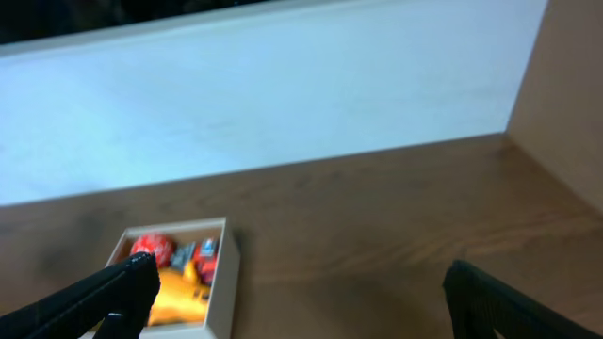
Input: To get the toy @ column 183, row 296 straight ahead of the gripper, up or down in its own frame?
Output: Down
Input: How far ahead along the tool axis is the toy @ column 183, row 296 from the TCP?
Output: Approx. 0.258 m
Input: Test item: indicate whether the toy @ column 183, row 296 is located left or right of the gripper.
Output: Left
